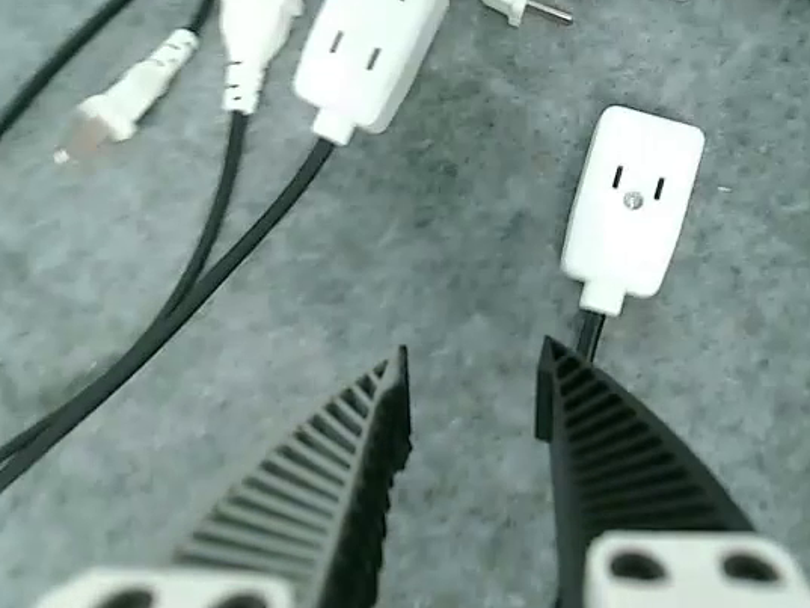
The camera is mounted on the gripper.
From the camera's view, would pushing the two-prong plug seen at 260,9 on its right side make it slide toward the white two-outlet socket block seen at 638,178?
No.
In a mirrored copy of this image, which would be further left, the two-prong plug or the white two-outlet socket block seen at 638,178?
The white two-outlet socket block.
